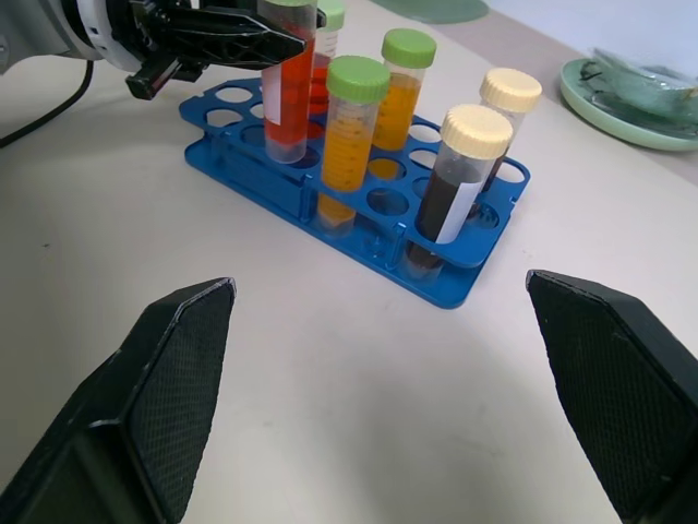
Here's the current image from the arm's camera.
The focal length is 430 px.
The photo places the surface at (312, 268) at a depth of 29 cm.
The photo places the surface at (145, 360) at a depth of 6 cm.
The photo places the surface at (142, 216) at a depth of 30 cm.
